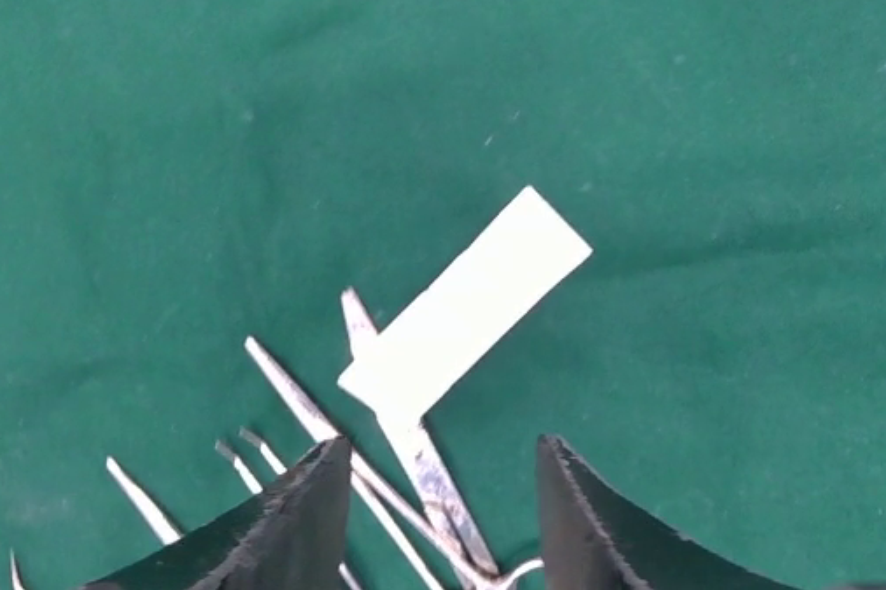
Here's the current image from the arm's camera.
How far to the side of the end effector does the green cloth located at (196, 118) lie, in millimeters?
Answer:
Should be 62 millimeters left.
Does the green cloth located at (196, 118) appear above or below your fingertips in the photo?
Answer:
In the photo, the green cloth located at (196, 118) is above the fingertips.
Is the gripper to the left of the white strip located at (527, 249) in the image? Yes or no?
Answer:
Yes.
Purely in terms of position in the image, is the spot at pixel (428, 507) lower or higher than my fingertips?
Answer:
In the image, the spot at pixel (428, 507) appears lower than the fingertips.
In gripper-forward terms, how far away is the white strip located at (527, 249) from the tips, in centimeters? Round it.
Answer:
Something like 5 centimeters.
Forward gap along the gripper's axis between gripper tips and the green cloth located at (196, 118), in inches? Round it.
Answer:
Roughly 3 inches ahead of the tips.
